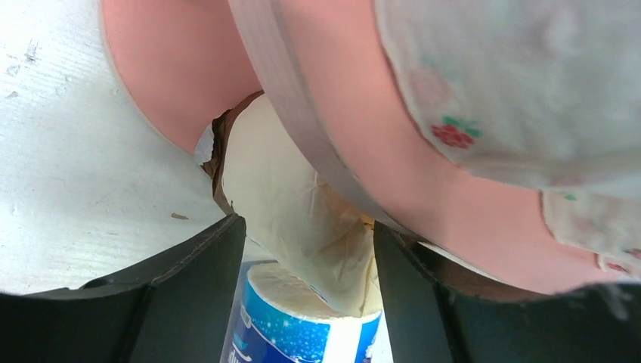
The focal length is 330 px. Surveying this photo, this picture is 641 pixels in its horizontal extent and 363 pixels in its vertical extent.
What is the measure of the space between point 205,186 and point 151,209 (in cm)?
4.1

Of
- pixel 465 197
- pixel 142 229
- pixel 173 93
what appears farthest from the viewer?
pixel 142 229

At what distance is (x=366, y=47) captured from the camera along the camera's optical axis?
61 millimetres

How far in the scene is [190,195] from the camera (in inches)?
9.47

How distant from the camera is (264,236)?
6.10 inches

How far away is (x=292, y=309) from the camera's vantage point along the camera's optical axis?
0.212 m

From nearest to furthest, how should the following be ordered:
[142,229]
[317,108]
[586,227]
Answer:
[317,108]
[586,227]
[142,229]

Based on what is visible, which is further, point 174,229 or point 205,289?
point 174,229

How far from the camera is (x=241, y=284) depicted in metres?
0.280

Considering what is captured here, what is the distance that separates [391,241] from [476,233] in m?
0.027

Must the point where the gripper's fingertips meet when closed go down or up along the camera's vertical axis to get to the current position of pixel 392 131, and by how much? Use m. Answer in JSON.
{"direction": "up", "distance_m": 0.029}

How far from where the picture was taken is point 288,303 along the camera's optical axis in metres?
0.217

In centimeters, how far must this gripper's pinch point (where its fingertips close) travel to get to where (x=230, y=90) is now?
11.1

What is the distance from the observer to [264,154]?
0.157m

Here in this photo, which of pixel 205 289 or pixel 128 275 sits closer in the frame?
pixel 128 275

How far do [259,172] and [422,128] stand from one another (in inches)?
3.88

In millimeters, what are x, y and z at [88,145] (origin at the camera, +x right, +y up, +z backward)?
(-141, 24, -197)

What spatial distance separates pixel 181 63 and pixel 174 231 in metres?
0.118

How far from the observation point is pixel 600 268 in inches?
8.41

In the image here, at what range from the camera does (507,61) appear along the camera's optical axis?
0.156 ft

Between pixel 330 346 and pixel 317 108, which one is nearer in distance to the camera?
pixel 317 108

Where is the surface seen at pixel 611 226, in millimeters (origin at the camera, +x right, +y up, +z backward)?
(106, -15, -116)

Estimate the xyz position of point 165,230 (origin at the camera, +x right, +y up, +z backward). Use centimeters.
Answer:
(-11.1, -3.2, -23.5)

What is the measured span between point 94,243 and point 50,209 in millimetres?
33

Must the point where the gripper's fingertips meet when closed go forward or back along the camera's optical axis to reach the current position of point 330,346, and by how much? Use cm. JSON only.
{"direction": "forward", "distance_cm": 6.3}

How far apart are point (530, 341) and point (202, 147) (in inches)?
7.89

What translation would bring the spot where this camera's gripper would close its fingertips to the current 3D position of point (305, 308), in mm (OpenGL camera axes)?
(-4, -63, -64)
